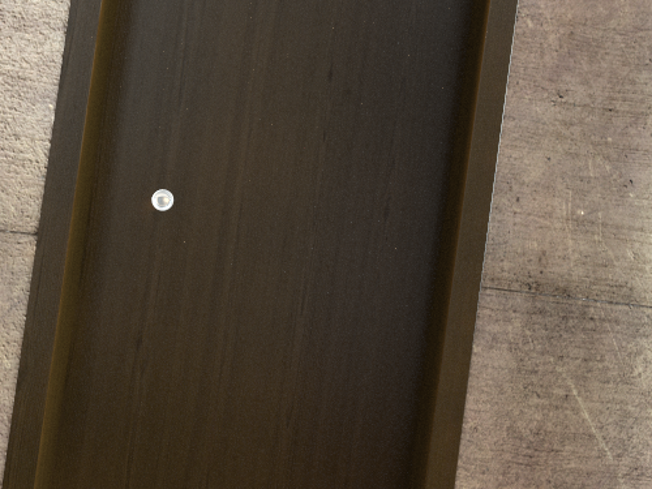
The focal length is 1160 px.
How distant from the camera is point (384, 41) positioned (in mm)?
2848

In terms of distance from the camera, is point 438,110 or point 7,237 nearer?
point 7,237

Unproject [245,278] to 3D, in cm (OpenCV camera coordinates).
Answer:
(-19, 8, 289)

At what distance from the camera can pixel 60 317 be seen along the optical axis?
2.67 metres

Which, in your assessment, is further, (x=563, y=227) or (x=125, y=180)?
(x=125, y=180)

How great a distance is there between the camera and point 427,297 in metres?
2.92

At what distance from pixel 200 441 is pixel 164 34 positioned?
99cm

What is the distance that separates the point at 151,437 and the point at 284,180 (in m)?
0.70

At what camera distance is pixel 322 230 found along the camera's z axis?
114 inches

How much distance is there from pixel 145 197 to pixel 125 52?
352 mm

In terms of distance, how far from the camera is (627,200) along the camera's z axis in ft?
8.79

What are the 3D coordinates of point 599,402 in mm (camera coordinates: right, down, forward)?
(644, 373, 2720)

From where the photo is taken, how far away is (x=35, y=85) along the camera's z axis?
259 centimetres

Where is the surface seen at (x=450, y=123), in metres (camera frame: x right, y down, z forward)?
(0.31, -0.30, 2.88)

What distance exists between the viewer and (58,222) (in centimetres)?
261

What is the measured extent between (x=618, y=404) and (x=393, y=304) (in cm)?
60

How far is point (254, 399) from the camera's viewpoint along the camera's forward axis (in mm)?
2916

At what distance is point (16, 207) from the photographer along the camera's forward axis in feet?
8.56

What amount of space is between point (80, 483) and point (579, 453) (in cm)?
120

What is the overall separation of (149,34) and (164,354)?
775 mm

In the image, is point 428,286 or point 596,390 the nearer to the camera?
point 596,390
